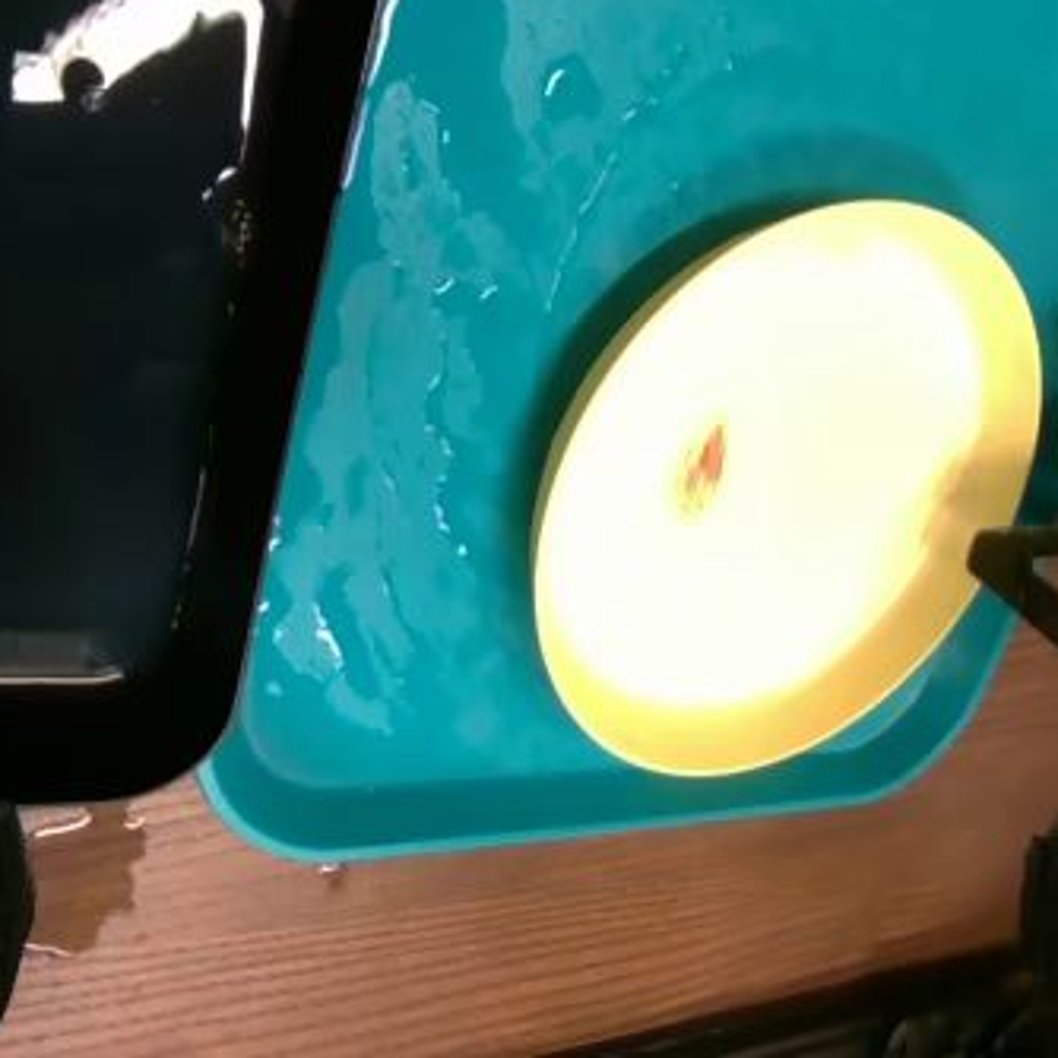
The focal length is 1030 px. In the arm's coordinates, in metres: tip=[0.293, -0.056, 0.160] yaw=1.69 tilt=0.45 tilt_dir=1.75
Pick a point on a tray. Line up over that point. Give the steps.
Tray: at (663, 80)
Spot straight below the gripper: (204, 362)
Error right in the image ≈ 0.117 m
Error up in the image ≈ 0.057 m
Image right, in the arm's axes = (cos(yaw), sin(yaw)) = (cos(1.69), sin(1.69)) = (-0.119, 0.993)
Image up, in the arm's axes = (-sin(yaw), cos(yaw)) = (-0.993, -0.119)
Move = error right × image right + error up × image up = 0.117 × (-0.119, 0.993) + 0.057 × (-0.993, -0.119) = (-0.071, 0.109) m
New position = tip + move = (0.293, -0.056) + (-0.071, 0.109) = (0.222, 0.053) m
Distance to move = √((-0.071)² + 0.109²) = 0.130 m
Already lined up (within 0.02 m)? 0.130 ≥ 0.02, so no
